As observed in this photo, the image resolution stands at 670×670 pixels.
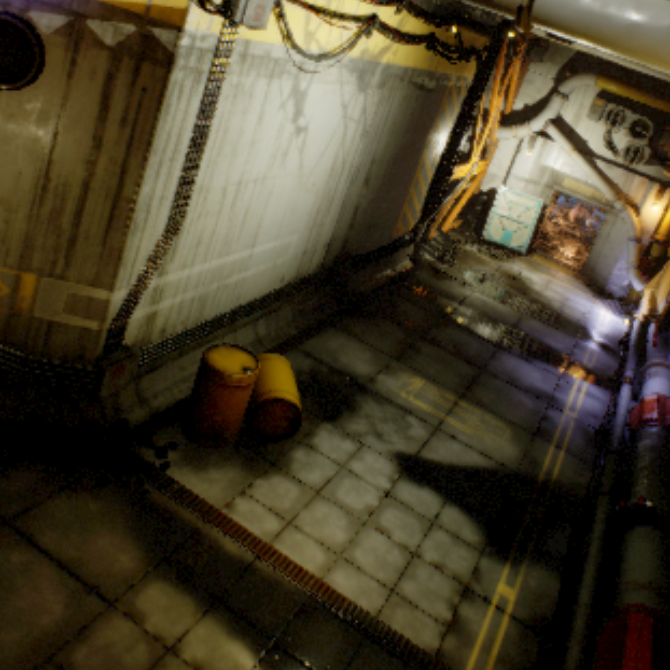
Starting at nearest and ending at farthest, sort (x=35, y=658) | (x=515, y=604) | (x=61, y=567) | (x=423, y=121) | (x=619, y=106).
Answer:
(x=35, y=658), (x=61, y=567), (x=515, y=604), (x=423, y=121), (x=619, y=106)

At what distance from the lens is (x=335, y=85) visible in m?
10.8

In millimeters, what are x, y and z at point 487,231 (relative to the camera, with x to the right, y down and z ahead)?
(5313, -3633, 23144)

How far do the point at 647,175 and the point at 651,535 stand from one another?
15.0 m

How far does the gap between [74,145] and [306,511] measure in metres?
5.43

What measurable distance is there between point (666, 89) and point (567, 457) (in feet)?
46.1

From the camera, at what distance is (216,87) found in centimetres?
820

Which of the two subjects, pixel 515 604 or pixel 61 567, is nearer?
pixel 61 567

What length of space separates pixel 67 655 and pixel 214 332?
531cm

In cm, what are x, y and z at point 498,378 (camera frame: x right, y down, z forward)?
(350, 81, 1476)

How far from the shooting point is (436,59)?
14136 millimetres

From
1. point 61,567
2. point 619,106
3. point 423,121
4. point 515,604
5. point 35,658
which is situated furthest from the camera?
point 619,106

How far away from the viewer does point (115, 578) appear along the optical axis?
8.02m

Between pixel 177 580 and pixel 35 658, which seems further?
pixel 177 580

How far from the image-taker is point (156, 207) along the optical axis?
8.54 meters

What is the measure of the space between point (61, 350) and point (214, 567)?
319 cm

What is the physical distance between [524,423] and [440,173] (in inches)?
306

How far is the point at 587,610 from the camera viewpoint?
30.2 ft

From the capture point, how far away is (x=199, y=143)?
8.54m

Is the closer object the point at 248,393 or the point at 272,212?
the point at 248,393

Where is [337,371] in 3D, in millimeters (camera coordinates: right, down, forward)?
(92, 554, 12956)

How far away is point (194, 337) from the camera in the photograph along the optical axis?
11089 mm

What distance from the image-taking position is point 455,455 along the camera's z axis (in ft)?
38.8
